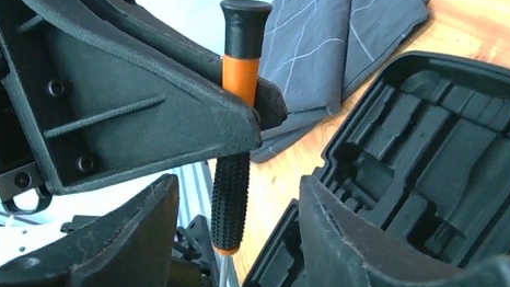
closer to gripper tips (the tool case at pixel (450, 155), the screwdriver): screwdriver
